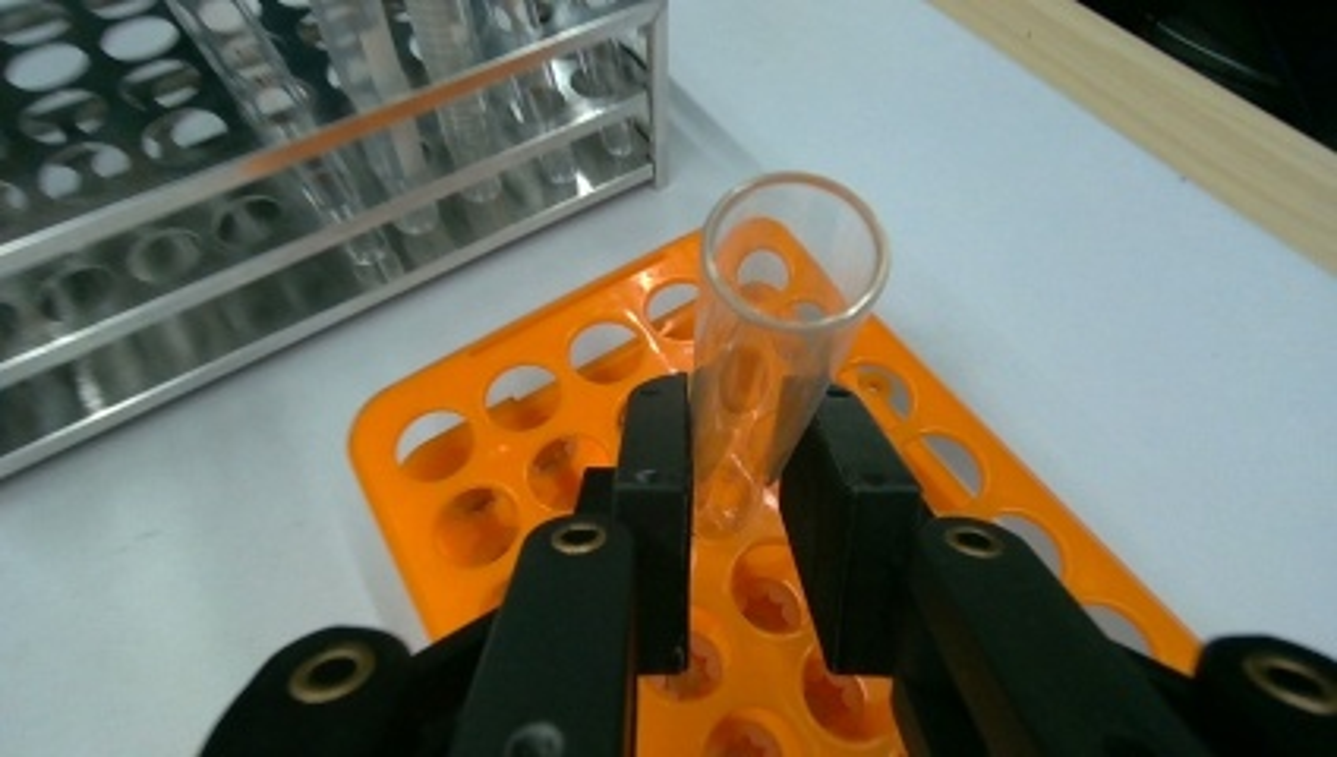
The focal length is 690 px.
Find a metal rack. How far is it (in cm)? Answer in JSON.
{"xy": [184, 260], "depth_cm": 19.0}
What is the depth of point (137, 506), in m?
0.198
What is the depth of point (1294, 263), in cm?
24.0
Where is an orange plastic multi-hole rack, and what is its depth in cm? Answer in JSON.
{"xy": [480, 436], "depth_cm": 15.4}
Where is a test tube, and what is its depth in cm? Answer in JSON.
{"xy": [796, 260], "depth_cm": 7.5}
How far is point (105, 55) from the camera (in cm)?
18.6
